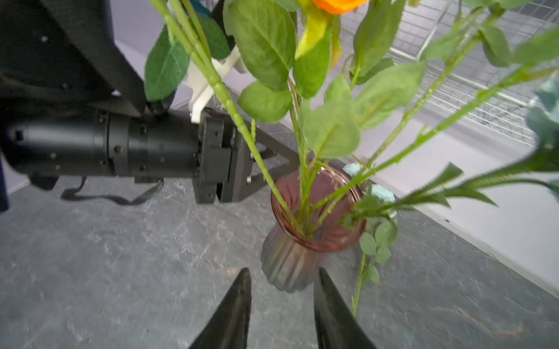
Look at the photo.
distance from camera to the spot at (51,157)? Measure in inches. Number only.
Answer: 4.4
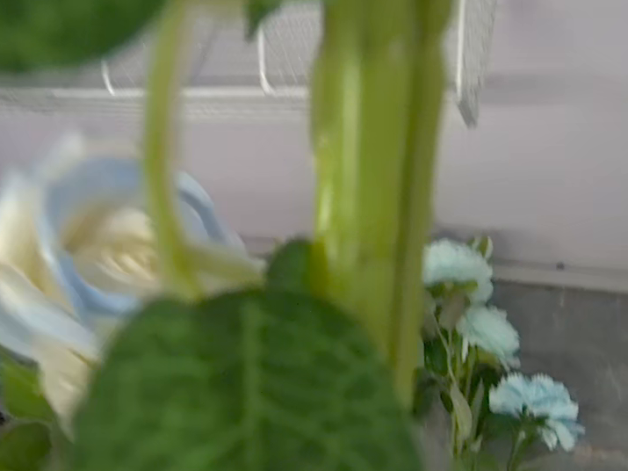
distance from camera to the spot at (615,349)? Measure in inches. Number only.
Answer: 20.1
